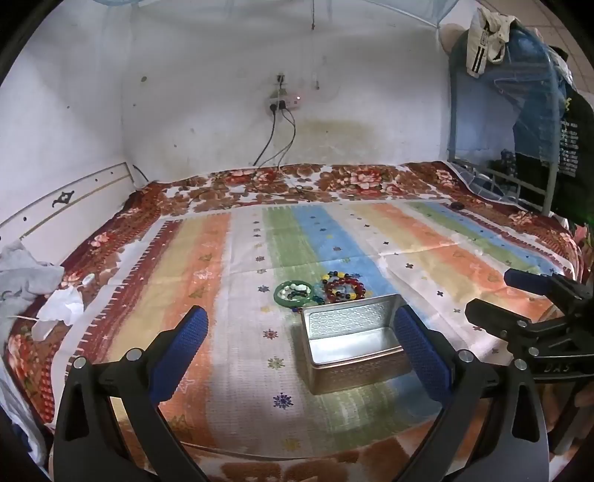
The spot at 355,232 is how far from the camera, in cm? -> 65.4 centimetres
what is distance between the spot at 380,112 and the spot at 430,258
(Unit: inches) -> 42.5 inches
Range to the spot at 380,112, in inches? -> 46.1 inches
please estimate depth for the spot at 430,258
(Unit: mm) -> 520 millimetres
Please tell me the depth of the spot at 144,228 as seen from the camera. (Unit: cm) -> 70.0 centimetres
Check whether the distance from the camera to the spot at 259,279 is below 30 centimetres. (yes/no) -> No
